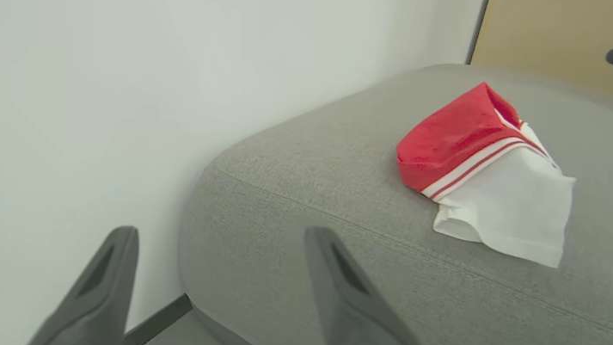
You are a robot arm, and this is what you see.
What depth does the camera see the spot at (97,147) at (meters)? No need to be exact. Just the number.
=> 0.46
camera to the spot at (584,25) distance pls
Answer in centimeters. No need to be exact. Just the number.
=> 165
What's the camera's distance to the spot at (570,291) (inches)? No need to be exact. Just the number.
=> 15
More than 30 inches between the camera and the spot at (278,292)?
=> No.
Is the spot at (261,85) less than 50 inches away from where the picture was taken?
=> Yes.
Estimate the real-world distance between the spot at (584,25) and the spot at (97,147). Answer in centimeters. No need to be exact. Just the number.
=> 178
